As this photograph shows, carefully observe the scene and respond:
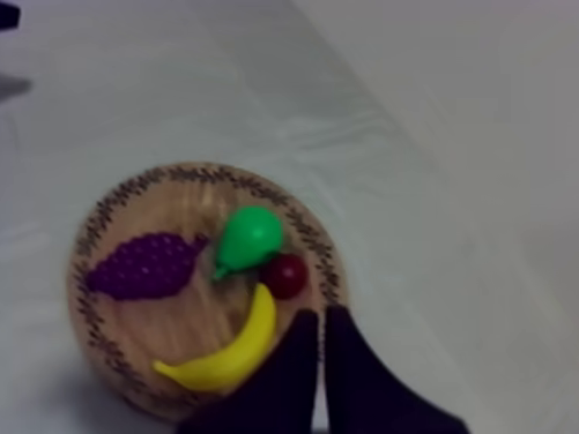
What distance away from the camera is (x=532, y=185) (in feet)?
1.817

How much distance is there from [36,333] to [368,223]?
1.346ft

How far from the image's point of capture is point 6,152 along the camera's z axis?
48.0cm

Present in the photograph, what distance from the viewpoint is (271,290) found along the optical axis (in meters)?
0.469

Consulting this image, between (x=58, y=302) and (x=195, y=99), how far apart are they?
33.7cm

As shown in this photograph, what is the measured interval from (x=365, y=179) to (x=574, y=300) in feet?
1.151

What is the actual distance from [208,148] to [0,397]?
388 millimetres

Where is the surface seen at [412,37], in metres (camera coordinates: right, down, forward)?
(0.185, -0.281, 0.642)

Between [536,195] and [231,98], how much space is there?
452 mm

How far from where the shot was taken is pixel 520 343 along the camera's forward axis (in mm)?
525

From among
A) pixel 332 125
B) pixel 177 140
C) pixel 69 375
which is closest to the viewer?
pixel 69 375

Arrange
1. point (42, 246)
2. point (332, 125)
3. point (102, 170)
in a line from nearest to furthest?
point (42, 246) < point (102, 170) < point (332, 125)

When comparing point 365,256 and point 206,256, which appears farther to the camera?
point 365,256

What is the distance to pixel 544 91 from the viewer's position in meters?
0.505

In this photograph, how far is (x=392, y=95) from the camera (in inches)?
27.30

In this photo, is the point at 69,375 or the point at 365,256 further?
the point at 365,256

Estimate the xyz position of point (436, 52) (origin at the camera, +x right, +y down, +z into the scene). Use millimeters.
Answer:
(216, -250, 618)

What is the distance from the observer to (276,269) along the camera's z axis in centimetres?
46.6

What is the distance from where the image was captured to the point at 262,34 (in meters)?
0.732

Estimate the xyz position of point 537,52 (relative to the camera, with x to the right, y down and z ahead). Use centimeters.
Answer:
(32.1, -22.0, 49.6)

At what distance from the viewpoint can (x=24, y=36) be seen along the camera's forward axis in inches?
23.14

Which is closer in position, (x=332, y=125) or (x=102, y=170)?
(x=102, y=170)

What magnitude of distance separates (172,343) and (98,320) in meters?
0.078
